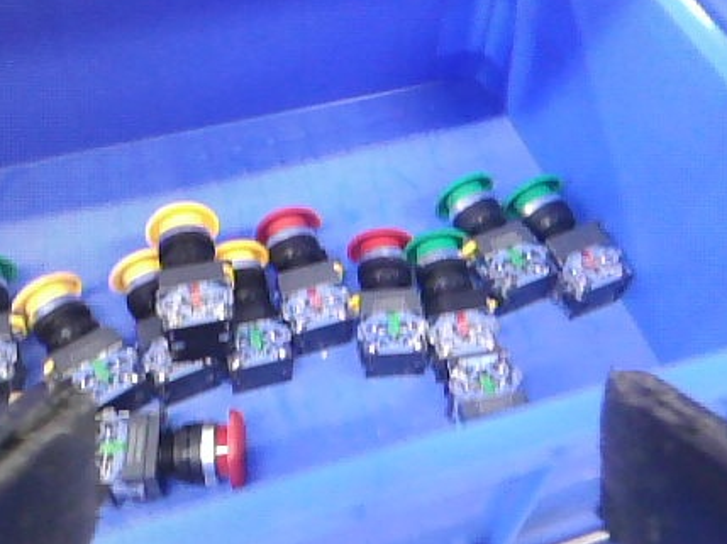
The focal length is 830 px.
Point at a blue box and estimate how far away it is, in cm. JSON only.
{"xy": [27, 72], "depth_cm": 45.7}
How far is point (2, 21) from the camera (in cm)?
42.8
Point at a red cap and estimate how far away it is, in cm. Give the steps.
Position in the image: (295, 216)
Edges: (256, 232), (316, 212)
Size in the image = √((316 - 256)² + (232 - 212)²) = 63 px
Physical size ≈ 3.5 cm
Depth = focal length · physical size / size in the image = 830 · 3.5 / 63 = 46.1 cm
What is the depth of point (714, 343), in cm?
40.2
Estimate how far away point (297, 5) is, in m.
0.481
